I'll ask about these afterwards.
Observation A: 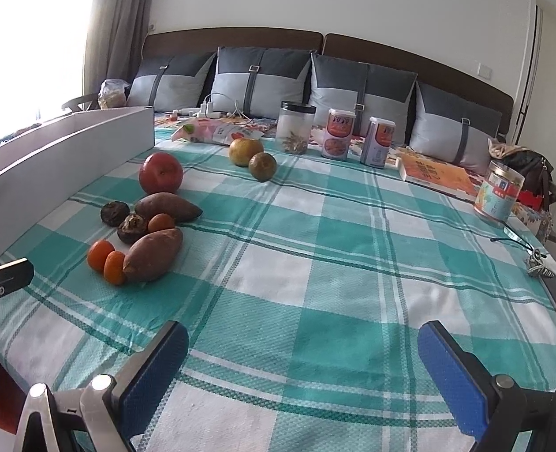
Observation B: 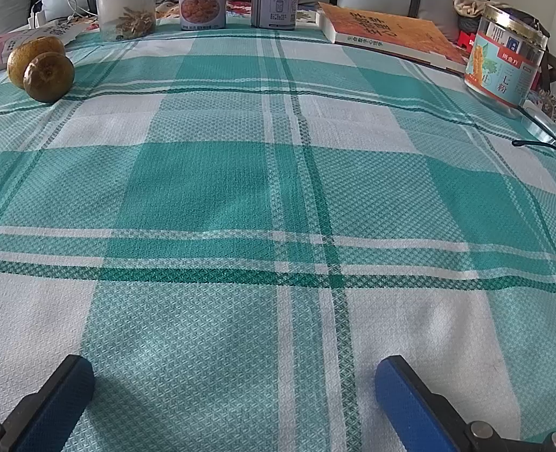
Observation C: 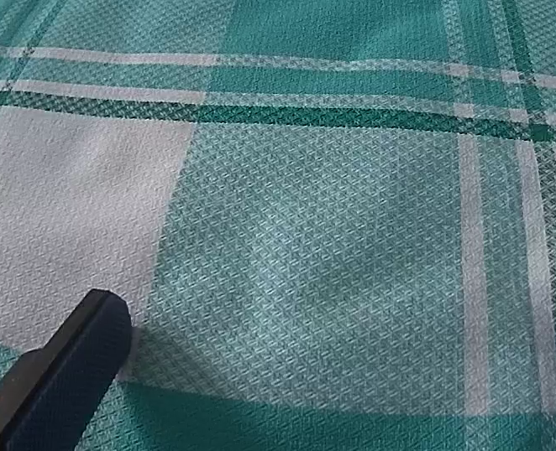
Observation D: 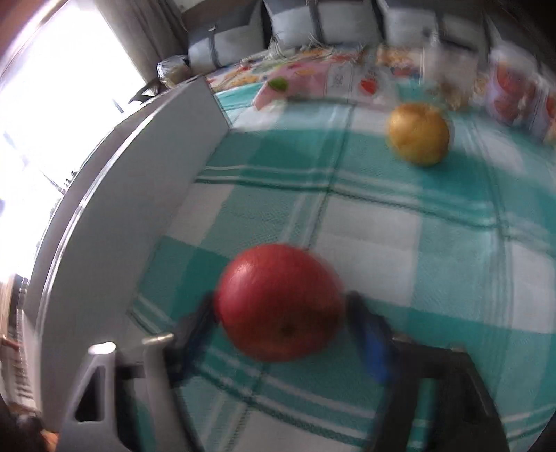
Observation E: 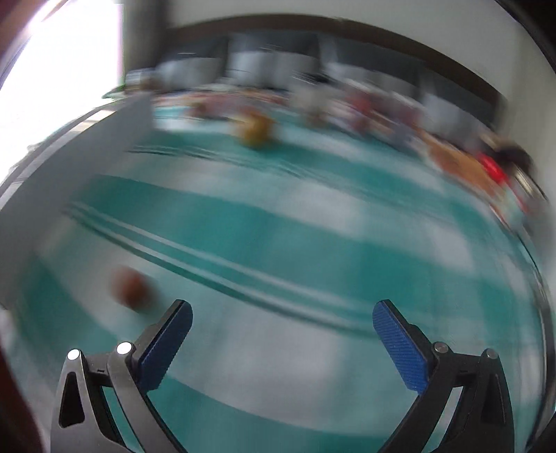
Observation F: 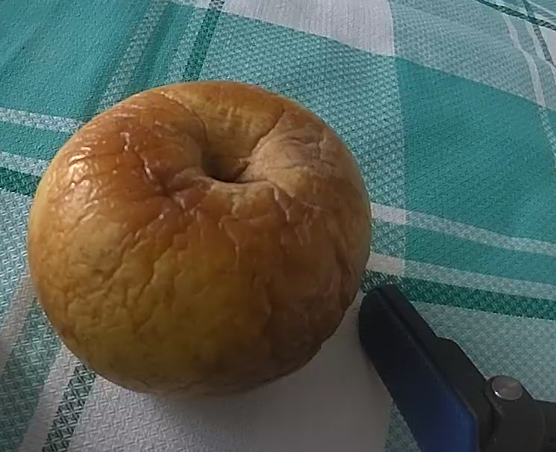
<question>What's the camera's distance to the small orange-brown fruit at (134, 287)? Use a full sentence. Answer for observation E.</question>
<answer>Along the camera's viewing axis, the small orange-brown fruit at (134, 287) is 0.129 meters out.</answer>
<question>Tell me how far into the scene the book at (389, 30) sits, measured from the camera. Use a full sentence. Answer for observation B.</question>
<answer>The scene depth at the book at (389, 30) is 0.401 meters.</answer>
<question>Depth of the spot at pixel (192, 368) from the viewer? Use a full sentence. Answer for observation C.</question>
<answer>From where the picture was taken, the spot at pixel (192, 368) is about 0.111 meters away.</answer>
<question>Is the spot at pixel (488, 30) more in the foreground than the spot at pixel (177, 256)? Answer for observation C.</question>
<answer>no</answer>
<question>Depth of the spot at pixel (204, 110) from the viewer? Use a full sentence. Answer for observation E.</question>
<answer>Seen from the camera, the spot at pixel (204, 110) lies at a depth of 0.394 meters.</answer>
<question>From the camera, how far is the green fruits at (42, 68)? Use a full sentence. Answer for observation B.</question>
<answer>The green fruits at (42, 68) sit 0.207 meters from the camera.</answer>
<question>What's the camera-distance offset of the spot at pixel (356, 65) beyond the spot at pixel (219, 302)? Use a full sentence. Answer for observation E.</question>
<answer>The distance from the camera to the spot at pixel (356, 65) exceeds that to the spot at pixel (219, 302) by 0.670 meters.</answer>
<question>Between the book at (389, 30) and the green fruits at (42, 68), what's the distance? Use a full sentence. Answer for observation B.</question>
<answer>The real-world distance between the book at (389, 30) and the green fruits at (42, 68) is approximately 0.433 meters.</answer>
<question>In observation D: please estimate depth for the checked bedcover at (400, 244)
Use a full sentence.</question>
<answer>The camera's distance to the checked bedcover at (400, 244) comes out to 0.136 meters.</answer>
